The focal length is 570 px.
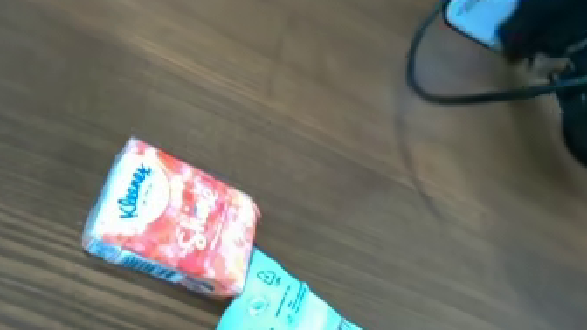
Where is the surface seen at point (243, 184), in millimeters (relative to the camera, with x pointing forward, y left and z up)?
(319, 28, -11)

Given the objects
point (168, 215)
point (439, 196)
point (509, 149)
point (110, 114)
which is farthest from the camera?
point (509, 149)

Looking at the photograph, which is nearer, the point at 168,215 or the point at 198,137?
the point at 168,215

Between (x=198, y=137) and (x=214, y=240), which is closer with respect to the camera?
(x=214, y=240)

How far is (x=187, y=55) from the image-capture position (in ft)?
1.13

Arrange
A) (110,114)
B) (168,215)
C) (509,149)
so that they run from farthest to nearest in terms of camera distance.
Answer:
(509,149)
(110,114)
(168,215)

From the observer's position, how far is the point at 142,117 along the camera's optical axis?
305mm

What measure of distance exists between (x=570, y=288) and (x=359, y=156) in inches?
7.99

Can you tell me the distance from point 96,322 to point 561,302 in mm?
339

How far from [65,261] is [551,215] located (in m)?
0.38

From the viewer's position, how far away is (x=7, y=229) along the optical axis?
239 mm

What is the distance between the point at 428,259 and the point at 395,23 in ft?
0.70

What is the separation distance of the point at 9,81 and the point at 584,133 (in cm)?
29.1

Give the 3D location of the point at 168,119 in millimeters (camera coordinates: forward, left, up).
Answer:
(314, 69, 25)

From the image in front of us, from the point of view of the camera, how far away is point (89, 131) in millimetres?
284

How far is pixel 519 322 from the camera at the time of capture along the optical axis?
1.266 ft

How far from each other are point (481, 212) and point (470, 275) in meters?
0.06

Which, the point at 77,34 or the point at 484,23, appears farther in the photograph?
the point at 484,23

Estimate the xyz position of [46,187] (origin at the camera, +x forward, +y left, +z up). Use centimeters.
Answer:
(25.8, 11.5, -1.1)

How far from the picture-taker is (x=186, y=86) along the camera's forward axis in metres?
0.33

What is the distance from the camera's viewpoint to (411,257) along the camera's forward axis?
1.184 ft

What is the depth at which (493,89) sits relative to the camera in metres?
0.52

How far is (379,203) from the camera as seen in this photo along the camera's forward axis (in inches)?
14.56
